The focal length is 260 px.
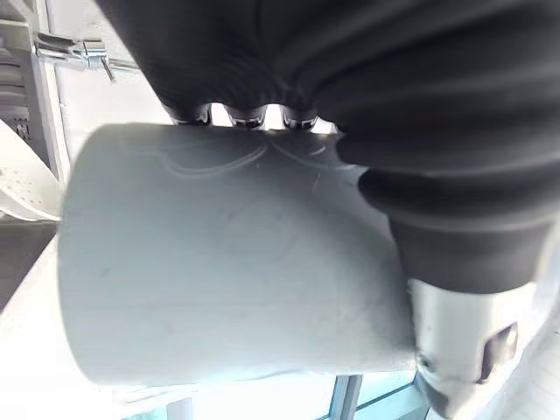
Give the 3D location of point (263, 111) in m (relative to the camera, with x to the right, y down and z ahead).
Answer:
(-0.009, -0.039, 0.098)

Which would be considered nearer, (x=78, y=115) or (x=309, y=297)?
(x=309, y=297)

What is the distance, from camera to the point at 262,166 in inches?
3.51

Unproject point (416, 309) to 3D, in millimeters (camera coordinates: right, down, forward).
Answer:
(38, 27, 77)

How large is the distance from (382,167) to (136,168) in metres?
0.074

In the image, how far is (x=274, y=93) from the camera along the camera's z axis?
8.2 centimetres

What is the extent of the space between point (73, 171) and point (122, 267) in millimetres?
35

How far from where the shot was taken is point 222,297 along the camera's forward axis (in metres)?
0.076

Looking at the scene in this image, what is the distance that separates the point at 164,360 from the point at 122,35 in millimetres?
90

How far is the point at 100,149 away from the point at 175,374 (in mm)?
77

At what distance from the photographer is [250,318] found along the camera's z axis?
3.07 inches

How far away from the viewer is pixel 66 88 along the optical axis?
502 mm

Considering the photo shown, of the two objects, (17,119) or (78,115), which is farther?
(78,115)

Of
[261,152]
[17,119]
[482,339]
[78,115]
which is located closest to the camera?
[482,339]

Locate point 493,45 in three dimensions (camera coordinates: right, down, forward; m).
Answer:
(0.032, -0.026, 0.040)

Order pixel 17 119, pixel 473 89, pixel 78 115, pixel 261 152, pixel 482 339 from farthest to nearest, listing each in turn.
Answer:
pixel 78 115 → pixel 17 119 → pixel 261 152 → pixel 482 339 → pixel 473 89

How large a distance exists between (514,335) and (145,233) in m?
0.104

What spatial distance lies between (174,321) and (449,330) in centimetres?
7.6

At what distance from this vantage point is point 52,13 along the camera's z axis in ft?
1.463

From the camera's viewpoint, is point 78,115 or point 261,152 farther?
point 78,115

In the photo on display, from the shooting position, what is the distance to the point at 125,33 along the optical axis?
0.199 ft

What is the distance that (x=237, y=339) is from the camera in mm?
80

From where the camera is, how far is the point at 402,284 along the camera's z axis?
0.084m
